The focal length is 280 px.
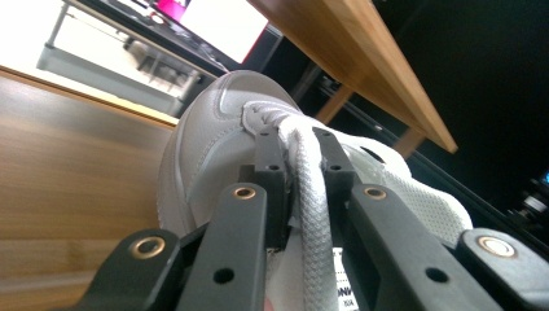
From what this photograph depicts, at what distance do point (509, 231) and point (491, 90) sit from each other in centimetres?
49.2

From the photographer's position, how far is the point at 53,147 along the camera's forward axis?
0.657 feet

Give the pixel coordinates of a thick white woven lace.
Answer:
(311, 195)

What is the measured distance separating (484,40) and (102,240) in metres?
1.321

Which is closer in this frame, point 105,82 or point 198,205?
point 198,205

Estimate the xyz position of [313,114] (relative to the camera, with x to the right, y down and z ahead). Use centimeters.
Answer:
(21.1, -22.0, 150.8)

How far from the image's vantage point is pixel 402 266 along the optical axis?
0.170ft

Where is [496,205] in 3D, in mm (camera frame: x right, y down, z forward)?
(750, 168, 942)

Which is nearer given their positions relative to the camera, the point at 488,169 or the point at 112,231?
the point at 112,231

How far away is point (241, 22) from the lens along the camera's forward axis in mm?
1544

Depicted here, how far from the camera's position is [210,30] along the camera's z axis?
4.864 ft

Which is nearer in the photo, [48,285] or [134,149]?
[48,285]

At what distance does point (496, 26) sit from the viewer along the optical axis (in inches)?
39.77

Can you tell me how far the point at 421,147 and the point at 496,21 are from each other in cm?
51.4

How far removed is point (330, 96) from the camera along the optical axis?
1.455m

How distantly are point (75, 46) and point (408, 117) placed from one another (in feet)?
5.902

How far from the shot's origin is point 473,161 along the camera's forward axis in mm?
1005

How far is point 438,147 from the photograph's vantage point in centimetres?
108.8
